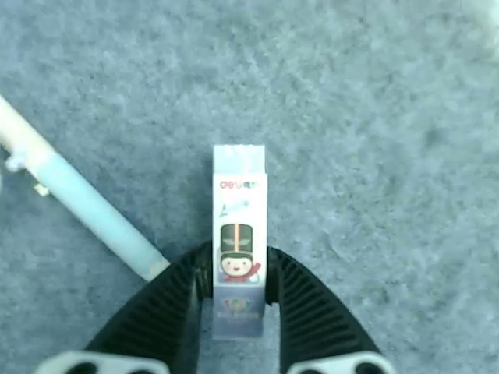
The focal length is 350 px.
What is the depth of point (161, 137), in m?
0.148
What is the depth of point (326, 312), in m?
0.095
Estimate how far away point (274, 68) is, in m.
0.142
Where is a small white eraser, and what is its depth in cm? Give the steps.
Position in the image: (237, 204)
Edge pixels: (239, 337), (240, 145)
Size in the image = sqrt((240 - 239)**2 + (337 - 145)**2) = 192 px
Actual size ~ 6.5 cm
Depth = focal length * actual size / size in the image = 350 * 6.5 / 192 = 11.8 cm
